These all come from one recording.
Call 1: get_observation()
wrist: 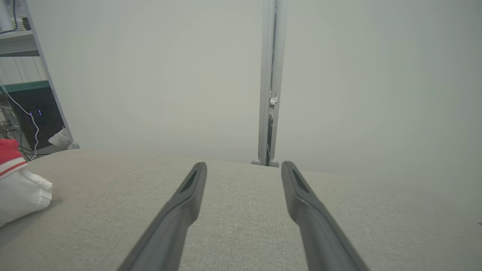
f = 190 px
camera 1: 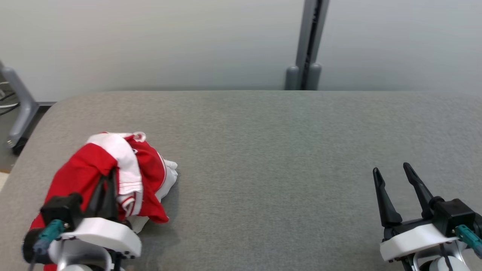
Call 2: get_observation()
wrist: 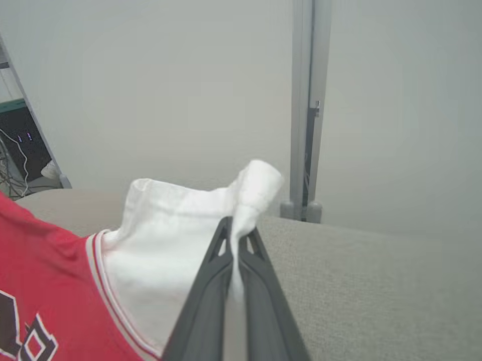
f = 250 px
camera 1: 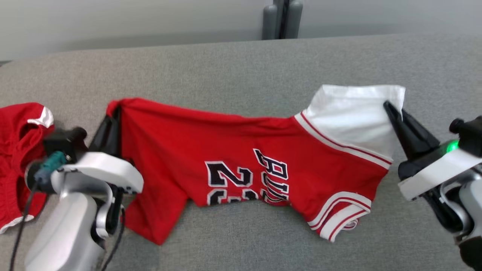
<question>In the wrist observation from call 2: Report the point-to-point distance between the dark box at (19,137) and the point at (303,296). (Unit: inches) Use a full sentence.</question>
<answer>A straight line from the dark box at (19,137) to the point at (303,296) would be 80.5 in long.</answer>
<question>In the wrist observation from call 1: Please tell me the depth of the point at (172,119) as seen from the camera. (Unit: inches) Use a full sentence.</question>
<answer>The z-distance from the camera to the point at (172,119) is 30.6 in.</answer>
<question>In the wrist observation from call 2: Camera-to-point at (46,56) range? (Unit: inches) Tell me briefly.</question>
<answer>The point at (46,56) is at a depth of 30.7 in.</answer>
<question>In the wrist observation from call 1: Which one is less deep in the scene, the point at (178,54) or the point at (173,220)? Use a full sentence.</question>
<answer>Of the point at (178,54) and the point at (173,220), the camera is closer to the point at (173,220).</answer>
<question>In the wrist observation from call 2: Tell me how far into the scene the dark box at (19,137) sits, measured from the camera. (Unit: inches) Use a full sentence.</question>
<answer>Measured from the camera, the dark box at (19,137) is 61.8 in away.</answer>
